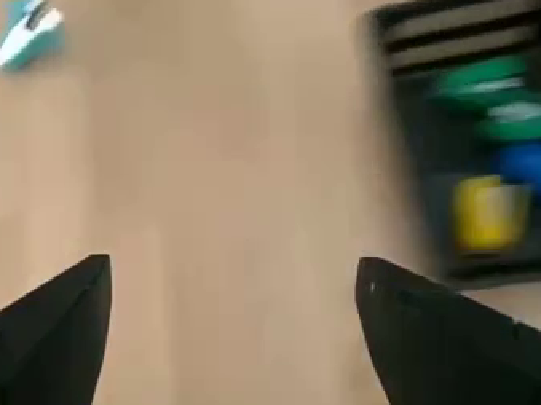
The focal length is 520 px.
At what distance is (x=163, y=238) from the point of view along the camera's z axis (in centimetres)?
31.8

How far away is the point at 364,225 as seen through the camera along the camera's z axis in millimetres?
310

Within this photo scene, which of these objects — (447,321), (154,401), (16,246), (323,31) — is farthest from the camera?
(323,31)

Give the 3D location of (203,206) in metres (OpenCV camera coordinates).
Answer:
(-0.043, 0.002, 0.322)

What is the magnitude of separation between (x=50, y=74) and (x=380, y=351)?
0.345 metres

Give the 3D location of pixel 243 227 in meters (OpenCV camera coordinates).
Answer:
(-0.017, 0.015, 0.316)

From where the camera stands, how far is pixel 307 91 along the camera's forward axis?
13.43 inches

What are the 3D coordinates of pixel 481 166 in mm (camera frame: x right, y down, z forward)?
(117, -21, 314)

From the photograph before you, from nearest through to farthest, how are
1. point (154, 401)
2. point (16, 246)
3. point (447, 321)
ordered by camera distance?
point (447, 321)
point (154, 401)
point (16, 246)

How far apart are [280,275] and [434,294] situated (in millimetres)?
217

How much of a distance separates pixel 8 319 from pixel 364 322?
6.7 centimetres

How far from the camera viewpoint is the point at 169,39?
1.194 ft

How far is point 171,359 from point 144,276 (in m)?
0.052

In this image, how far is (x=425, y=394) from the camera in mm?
87

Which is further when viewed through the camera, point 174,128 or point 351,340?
point 174,128

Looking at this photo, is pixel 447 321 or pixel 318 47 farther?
pixel 318 47

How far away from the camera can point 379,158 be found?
0.322 m

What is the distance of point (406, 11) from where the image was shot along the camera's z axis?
291 mm

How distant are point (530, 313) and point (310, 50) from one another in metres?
0.200

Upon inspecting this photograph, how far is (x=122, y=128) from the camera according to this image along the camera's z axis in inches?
13.59

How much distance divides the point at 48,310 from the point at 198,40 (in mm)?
316

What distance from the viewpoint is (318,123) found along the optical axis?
1.093 ft

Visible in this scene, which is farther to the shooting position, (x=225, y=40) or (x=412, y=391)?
(x=225, y=40)
